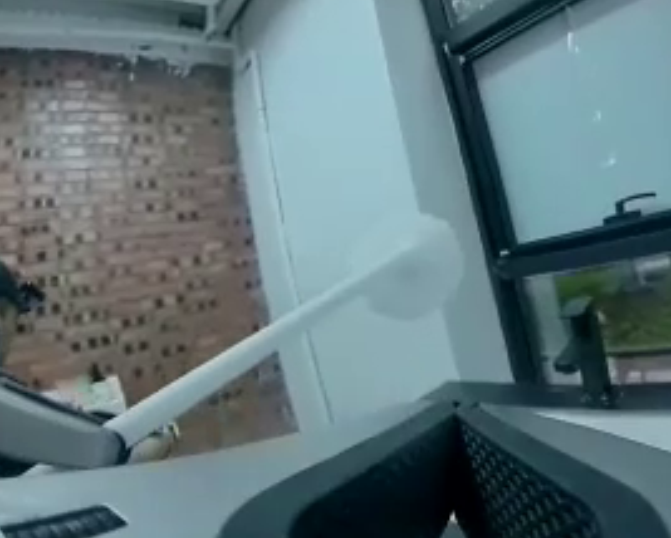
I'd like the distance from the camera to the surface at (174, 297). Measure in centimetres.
342.3 cm
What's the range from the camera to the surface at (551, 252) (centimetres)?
173.9 cm
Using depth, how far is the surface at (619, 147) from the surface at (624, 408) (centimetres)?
129.7 cm
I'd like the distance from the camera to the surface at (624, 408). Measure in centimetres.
81.1 cm
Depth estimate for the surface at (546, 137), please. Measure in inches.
67.9 in
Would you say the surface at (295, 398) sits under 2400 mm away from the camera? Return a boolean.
false
